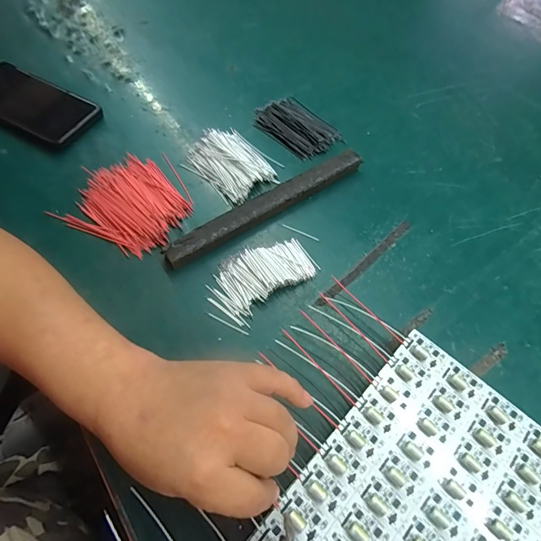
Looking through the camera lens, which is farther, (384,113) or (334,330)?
(384,113)

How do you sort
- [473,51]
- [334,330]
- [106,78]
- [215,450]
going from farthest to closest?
[473,51], [106,78], [334,330], [215,450]

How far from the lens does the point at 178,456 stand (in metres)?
0.208

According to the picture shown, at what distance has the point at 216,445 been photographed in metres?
0.211

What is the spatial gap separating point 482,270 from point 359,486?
0.246 m

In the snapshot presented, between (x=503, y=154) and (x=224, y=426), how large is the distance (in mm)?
469

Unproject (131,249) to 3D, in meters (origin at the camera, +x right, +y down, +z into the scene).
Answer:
(-0.136, -0.021, 0.368)

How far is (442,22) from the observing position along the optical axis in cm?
62.3

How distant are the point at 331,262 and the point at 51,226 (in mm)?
285

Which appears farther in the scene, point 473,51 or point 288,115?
point 473,51

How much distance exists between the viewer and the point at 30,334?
0.253 meters

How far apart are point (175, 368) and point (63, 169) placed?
0.288 metres

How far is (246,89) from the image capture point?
1.638ft

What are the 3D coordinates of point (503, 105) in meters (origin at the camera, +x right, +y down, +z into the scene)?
(0.324, -0.230, 0.515)

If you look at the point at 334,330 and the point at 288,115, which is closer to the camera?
the point at 334,330

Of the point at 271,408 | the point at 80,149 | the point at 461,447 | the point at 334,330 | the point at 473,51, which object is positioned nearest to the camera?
the point at 271,408

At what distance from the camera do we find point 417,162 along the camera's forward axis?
0.450 m

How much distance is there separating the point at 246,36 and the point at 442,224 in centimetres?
41.1

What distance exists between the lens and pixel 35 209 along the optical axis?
0.385 m

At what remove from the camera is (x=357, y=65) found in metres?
0.545

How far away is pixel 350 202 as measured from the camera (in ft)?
1.352

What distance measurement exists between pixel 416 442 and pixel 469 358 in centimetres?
10.1

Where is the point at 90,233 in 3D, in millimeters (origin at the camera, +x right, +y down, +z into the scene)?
(-180, -37, 375)
